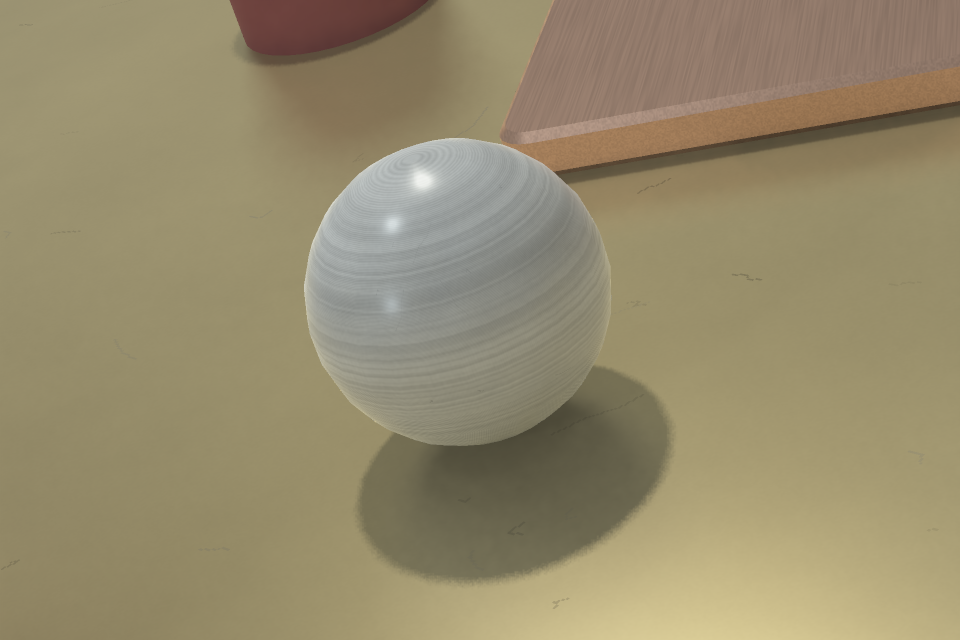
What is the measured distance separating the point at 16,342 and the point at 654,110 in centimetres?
15.6

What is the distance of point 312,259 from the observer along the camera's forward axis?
1.337 feet

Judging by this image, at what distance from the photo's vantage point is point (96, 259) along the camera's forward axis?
0.548 metres

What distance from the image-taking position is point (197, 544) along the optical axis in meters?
0.423

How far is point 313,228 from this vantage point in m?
0.527

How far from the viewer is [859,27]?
0.504 metres

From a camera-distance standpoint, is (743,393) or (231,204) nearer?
(743,393)

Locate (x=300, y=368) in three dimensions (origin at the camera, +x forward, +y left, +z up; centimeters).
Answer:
(47.0, 3.7, -1.0)

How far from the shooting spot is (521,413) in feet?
1.319

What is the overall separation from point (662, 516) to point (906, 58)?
0.145 m

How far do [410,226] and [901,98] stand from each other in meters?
0.142

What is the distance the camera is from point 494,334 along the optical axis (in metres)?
0.390

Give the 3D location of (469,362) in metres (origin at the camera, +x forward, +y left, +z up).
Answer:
(0.391, 0.002, -0.007)

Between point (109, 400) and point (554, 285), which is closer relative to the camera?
point (554, 285)

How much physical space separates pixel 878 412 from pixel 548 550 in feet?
0.206

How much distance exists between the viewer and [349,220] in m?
0.399

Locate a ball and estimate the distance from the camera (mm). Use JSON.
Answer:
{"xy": [458, 292], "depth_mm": 388}
